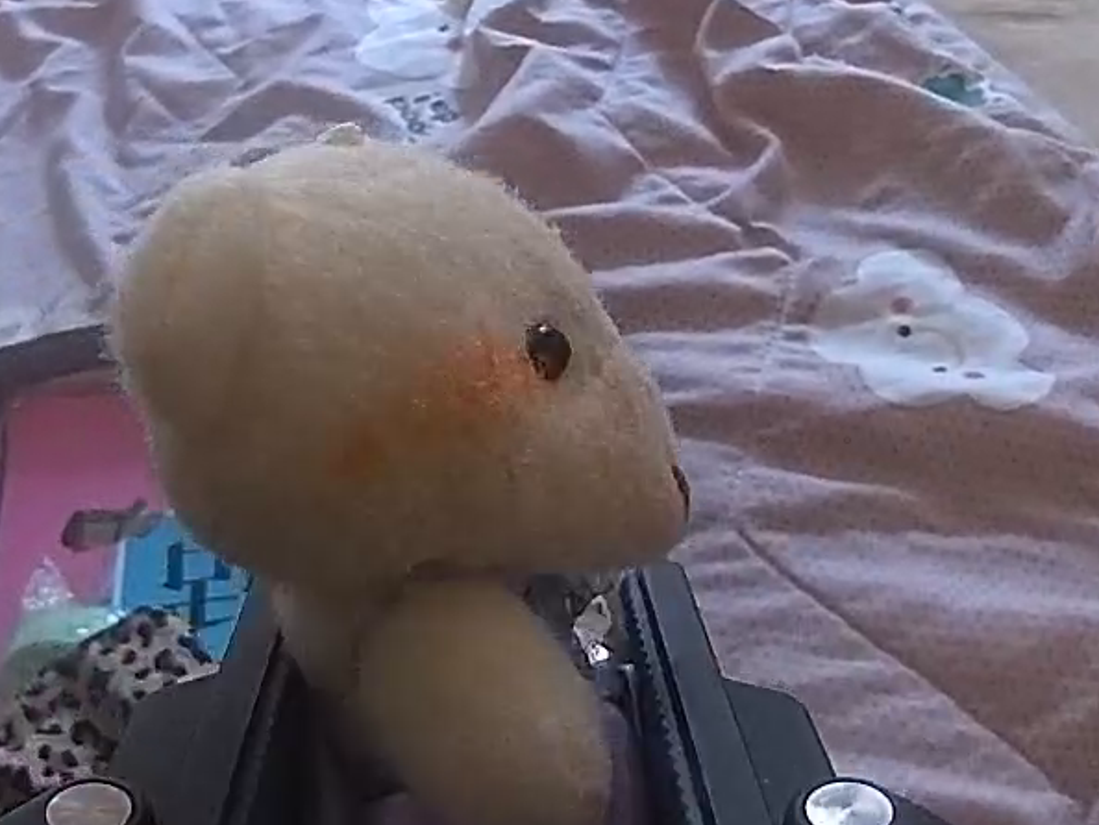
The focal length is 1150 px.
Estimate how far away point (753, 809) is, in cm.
8.1
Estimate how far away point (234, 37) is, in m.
0.64
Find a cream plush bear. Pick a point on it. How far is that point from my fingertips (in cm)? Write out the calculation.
Where the fingertips would meet: pixel (491, 613), depth ~ 12.9 cm
Cream plush bear: pixel (395, 404), depth ~ 8.4 cm
Forward = object depth - fingertip depth = 8.4 - 12.9 = -4.5 cm
Right of the fingertips ~ -0.7 cm
Down from the fingertips ~ -2.9 cm
Straight-line distance = sqrt(forward**2 + right**2 + down**2) = sqrt((-4.5)**2 + (-0.7)**2 + (-2.9)**2) = 5.4 cm
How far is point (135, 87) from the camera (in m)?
0.60
